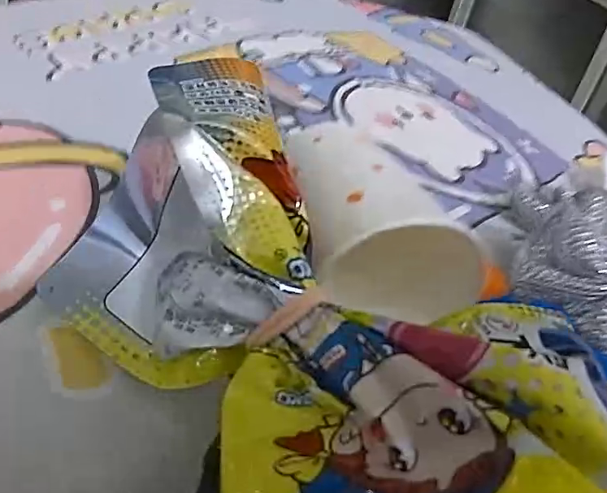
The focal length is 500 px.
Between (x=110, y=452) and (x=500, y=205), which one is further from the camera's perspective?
(x=500, y=205)

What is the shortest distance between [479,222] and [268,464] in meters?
0.236

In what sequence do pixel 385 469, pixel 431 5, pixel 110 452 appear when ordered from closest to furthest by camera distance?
pixel 385 469
pixel 110 452
pixel 431 5

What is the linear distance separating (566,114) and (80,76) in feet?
1.665

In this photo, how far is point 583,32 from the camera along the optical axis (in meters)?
1.129

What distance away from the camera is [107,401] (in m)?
0.152

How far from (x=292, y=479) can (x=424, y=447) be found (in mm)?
24

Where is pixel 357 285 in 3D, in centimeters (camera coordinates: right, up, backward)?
(1.7, -1.2, -15.8)

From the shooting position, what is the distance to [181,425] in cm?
15.2

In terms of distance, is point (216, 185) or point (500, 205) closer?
point (216, 185)

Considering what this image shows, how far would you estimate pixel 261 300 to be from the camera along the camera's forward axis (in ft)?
0.383

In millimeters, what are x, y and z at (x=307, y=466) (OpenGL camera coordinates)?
(1, -38, -81)

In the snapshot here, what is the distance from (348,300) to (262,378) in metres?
0.061

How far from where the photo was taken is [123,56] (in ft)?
1.148

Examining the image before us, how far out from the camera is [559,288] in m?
0.209

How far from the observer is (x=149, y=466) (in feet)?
0.455

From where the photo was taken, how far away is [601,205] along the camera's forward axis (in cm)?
27.7

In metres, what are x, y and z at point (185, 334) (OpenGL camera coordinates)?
(-0.031, -0.022, -0.125)

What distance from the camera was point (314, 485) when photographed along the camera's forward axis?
78 millimetres

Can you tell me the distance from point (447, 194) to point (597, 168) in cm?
10.5

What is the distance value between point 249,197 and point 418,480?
81 millimetres

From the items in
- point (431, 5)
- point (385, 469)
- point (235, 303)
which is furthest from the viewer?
point (431, 5)

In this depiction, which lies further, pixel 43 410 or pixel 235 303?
pixel 43 410
